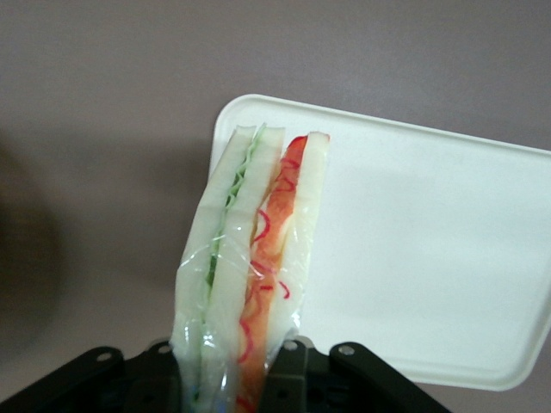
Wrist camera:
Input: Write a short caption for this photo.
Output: Gripper holding a wrapped sandwich over a white tray
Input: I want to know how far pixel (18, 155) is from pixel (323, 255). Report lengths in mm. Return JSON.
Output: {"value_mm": 301}
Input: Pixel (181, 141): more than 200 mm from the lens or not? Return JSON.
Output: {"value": true}
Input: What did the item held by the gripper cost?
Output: Can't tell from the photo.
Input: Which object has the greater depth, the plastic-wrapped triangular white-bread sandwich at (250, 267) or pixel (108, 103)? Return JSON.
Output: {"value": "pixel (108, 103)"}
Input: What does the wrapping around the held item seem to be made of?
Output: Clear plastic film
